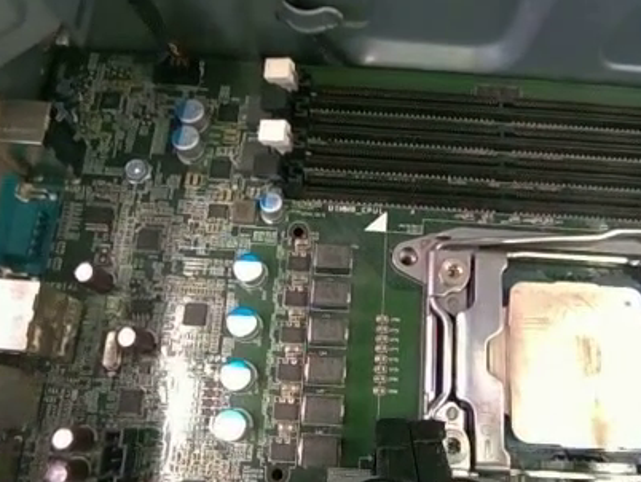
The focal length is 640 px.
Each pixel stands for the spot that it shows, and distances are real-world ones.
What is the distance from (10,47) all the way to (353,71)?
0.097 metres

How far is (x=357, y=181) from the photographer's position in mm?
187

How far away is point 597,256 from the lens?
0.177m

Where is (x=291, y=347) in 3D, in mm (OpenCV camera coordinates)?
(-8, 29, 177)

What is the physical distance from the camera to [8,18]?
0.141 m

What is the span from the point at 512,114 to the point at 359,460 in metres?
0.111

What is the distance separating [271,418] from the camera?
17.2 centimetres

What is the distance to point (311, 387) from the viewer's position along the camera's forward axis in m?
0.173

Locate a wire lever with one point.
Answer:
(563, 237)

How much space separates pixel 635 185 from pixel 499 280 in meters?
0.055

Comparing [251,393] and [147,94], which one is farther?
[147,94]

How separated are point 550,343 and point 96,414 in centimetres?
12.2

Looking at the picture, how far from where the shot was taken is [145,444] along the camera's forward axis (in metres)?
0.171

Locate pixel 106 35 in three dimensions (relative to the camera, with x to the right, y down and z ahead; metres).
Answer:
(-0.066, -0.063, 0.197)

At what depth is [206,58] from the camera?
8.00 inches

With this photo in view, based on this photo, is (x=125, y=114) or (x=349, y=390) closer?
(x=349, y=390)

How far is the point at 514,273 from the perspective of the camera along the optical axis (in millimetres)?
179

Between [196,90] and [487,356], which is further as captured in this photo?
[196,90]
